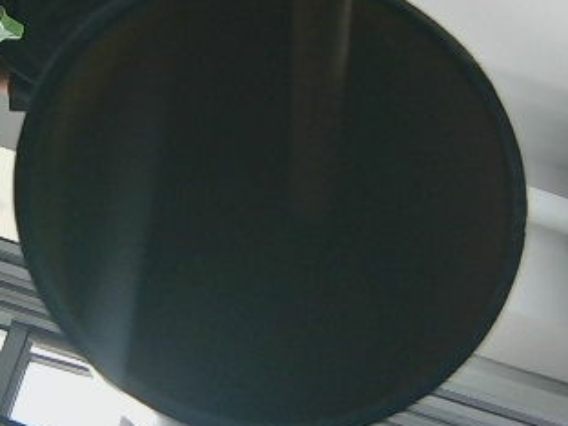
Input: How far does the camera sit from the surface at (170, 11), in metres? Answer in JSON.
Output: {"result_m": 0.152}
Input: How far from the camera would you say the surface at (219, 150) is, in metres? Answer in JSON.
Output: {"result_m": 0.167}
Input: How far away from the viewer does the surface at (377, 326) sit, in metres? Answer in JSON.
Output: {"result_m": 0.171}
